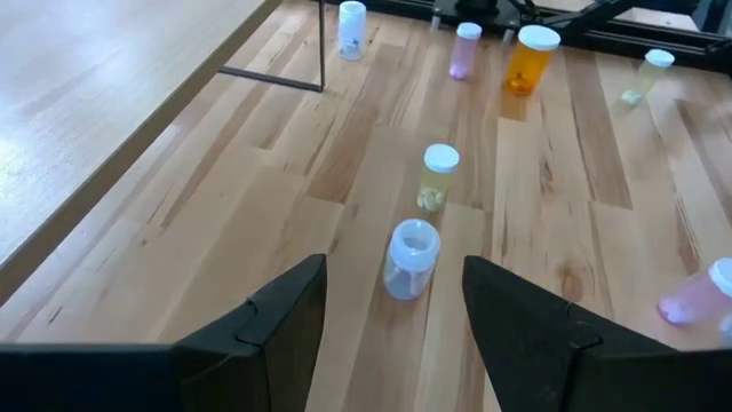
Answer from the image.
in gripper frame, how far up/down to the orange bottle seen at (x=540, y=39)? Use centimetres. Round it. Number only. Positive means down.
-9

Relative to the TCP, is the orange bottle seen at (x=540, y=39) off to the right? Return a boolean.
True

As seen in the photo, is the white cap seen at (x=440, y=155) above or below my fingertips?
Above

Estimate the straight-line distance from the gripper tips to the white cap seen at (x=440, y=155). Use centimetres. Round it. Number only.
20

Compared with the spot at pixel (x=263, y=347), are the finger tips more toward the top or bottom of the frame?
Top

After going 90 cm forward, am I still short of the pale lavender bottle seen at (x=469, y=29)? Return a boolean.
False

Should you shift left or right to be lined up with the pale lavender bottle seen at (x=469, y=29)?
right

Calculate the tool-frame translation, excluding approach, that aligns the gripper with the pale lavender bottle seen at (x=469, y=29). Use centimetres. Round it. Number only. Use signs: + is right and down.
(11, -11)

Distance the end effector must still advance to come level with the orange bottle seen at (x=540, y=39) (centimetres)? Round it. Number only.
36

